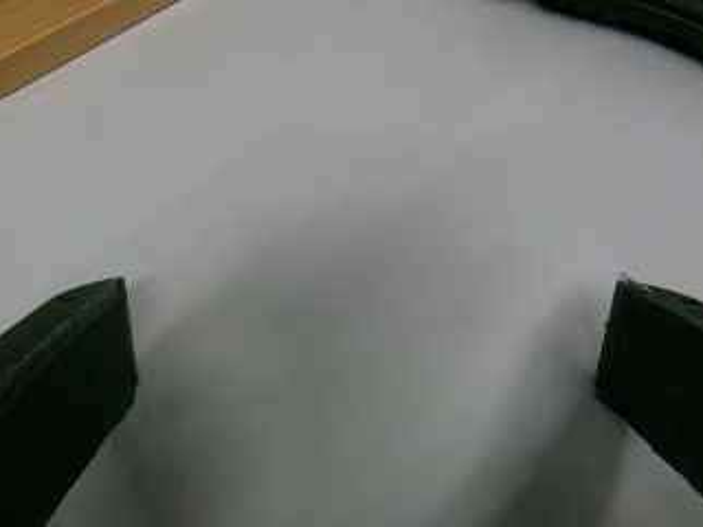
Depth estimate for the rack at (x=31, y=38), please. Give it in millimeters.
Around 125 millimeters.
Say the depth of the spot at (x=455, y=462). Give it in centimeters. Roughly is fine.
The spot at (x=455, y=462) sits about 10 centimeters away.
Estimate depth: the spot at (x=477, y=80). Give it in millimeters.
The depth is 140 millimeters.
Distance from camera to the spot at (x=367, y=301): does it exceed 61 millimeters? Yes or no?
Yes.
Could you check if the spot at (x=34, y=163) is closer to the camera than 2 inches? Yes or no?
No.
